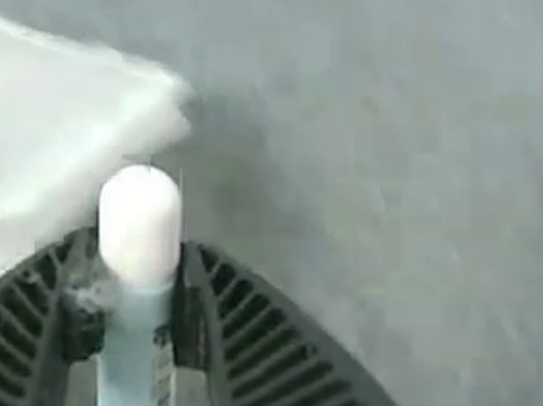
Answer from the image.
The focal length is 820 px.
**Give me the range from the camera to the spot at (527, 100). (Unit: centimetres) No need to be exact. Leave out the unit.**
39

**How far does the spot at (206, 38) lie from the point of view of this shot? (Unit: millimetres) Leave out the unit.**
418

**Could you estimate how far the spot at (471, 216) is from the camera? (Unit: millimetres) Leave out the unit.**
359

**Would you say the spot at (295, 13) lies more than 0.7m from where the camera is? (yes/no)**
No.

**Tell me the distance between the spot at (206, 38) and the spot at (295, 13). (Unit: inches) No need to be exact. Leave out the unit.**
2

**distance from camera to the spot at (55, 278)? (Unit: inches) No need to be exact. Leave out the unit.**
5

